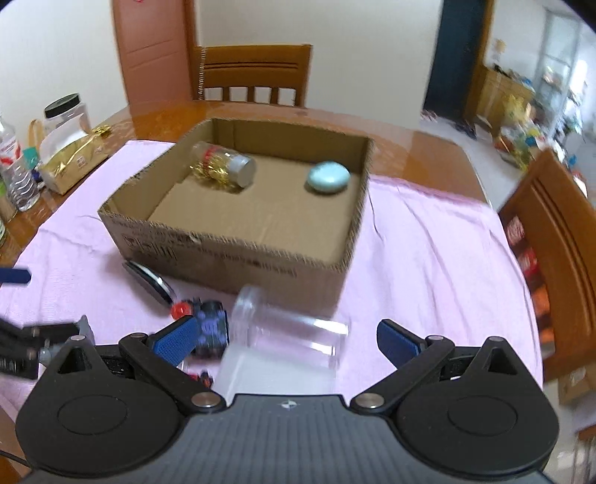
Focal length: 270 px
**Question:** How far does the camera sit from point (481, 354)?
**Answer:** 2.7 inches.

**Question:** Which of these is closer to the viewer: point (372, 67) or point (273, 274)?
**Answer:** Point (273, 274).

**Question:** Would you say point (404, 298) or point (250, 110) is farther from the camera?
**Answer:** Point (250, 110).

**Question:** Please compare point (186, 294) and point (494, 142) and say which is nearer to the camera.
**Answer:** Point (186, 294).

